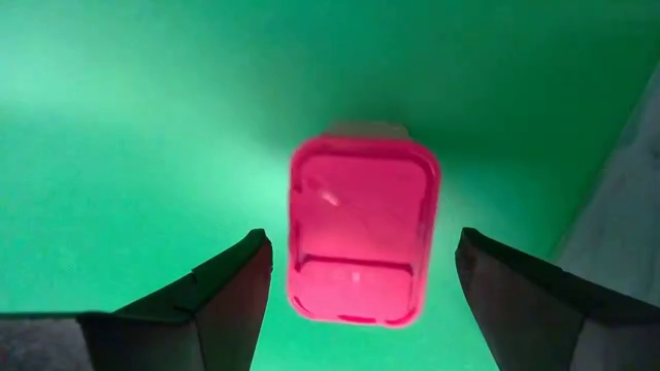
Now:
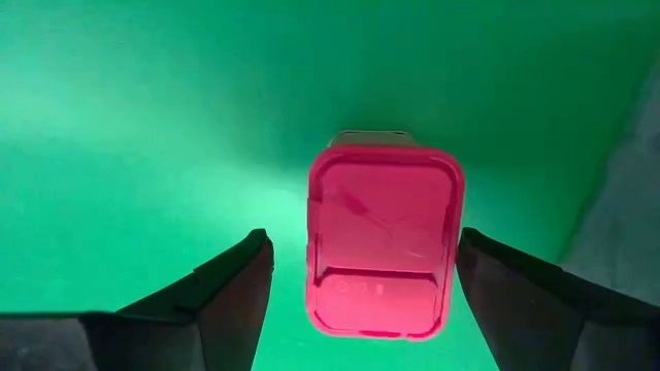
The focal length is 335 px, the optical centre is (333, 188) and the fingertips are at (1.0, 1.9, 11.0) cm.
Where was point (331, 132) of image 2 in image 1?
[329, 118]
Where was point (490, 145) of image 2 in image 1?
[485, 139]
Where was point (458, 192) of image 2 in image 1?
[433, 185]
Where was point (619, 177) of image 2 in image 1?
[613, 178]
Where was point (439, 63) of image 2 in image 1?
[437, 56]
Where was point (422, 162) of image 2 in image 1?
[399, 155]
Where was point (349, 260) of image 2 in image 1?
[328, 249]
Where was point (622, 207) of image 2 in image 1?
[615, 207]
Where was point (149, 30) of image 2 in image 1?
[158, 14]
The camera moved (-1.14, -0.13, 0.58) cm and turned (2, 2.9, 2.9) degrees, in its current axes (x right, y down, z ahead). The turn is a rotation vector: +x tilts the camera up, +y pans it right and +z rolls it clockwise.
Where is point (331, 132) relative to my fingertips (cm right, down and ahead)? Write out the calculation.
Same point in image 1: (329, 118)
Lens distortion: small
Corrected for the turn = (329, 118) rotated by (-2, -2.9, -2.9) degrees = (309, 131)
Shift in x = 309 - 331 = -22 px
Pixels from centre = 309 - 333 = -24 px
Depth = (focal length * move right - pixels from centre * move ahead) / shift = (335 * (-1.14) - (-24) * 0.58) / (-22) = (-381.9 - (-13.92)) / (-22) = -367.98 / (-22) = 16.7 cm
Right of the camera = (x - centre x) * depth / focal length = (331 - 333) * 16.7 / 335 = -0.1 cm
Down from the camera = (y - centre y) * depth / focal length = (132 - 188) * 16.7 / 335 = -2.8 cm
From the fingertips = (right, down, depth) - fingertips = (-0.1, -2.8, 16.7) - (1.0, 1.9, 11.0) = (-1.1, -4.7, 5.7) cm
Would the fingertips close on that exact spot? no
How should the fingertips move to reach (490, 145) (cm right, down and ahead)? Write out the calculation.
Same point in image 1: (485, 139)
Lens distortion: small
Corrected for the turn = (485, 139) rotated by (-2, -2.9, -2.9) degrees = (462, 145)
Shift in x = 462 - 490 = -28 px
Pixels from centre = 462 - 333 = 129 px
Depth = (focal length * move right - pixels from centre * move ahead) / shift = (335 * (-1.14) - 129 * 0.58) / (-28) = (-381.9 - 74.82) / (-28) = -456.72 / (-28) = 16.3 cm
Right of the camera = (x - centre x) * depth / focal length = (490 - 333) * 16.3 / 335 = 7.6 cm
Down from the camera = (y - centre y) * depth / focal length = (145 - 188) * 16.3 / 335 = -2.1 cm
From the fingertips = (right, down, depth) - fingertips = (7.6, -2.1, 16.3) - (1.0, 1.9, 11.0) = (6.6, -4.0, 5.3) cm
Would the fingertips close on that exact spot? no
